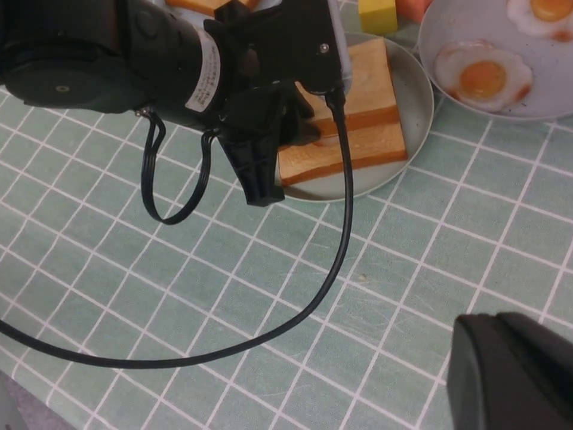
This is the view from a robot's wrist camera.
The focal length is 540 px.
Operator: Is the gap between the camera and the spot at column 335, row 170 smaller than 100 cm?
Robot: Yep
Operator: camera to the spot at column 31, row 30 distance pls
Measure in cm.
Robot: Approximately 23.3 cm
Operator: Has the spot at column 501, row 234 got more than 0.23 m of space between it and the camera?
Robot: Yep
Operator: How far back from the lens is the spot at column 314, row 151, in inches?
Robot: Approximately 19.4 in
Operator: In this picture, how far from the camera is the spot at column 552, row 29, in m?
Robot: Approximately 0.501 m
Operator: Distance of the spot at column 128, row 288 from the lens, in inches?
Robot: Approximately 19.9 in
